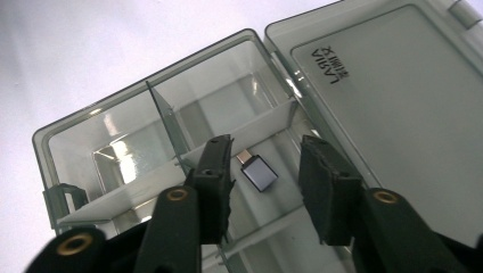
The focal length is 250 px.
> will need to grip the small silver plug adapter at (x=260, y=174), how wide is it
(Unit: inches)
0.6
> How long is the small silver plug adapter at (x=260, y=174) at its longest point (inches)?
1.0
